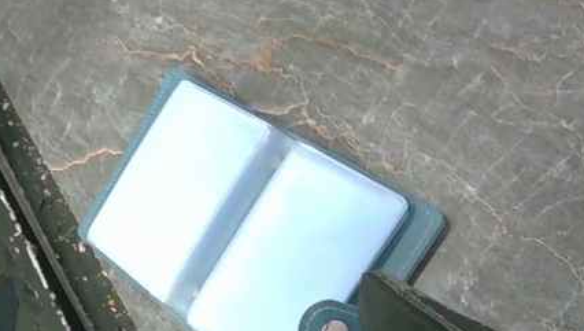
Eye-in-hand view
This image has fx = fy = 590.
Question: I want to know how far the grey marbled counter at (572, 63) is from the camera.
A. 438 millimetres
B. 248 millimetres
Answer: B.

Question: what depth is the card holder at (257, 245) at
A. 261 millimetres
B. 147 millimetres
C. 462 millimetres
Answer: A.

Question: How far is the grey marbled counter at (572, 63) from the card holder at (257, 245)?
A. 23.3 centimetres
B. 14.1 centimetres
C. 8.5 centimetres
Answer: B.

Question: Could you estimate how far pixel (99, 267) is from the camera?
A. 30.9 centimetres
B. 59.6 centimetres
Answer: A.

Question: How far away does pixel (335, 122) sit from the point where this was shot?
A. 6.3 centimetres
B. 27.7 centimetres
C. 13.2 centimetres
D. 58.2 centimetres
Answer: B.

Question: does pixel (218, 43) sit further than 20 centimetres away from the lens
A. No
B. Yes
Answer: B.

